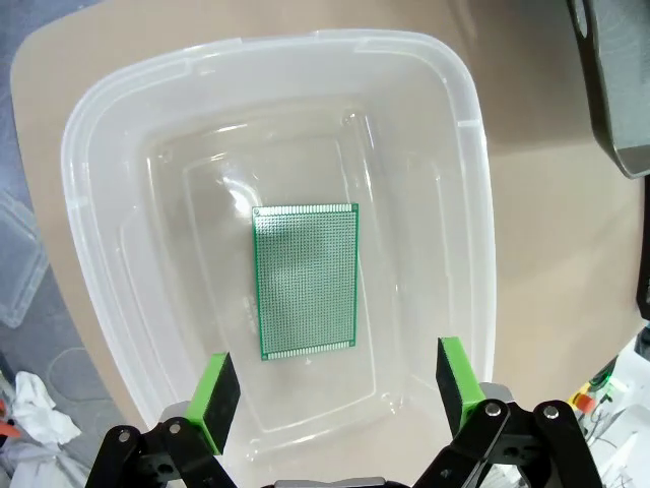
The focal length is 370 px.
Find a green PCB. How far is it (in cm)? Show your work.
Position in the image: (306, 244)
Endpoints: (256, 283), (357, 279)
Size in the image = sqrt((357 - 256)^2 + (283 - 279)^2) = 101 px
True size ≈ 7.9 cm
Distance from the camera = focal length * true size / size in the image = 370 * 7.9 / 101 = 28.9 cm
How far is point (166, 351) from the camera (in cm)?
25.3
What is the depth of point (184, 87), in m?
0.164
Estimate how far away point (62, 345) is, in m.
1.060
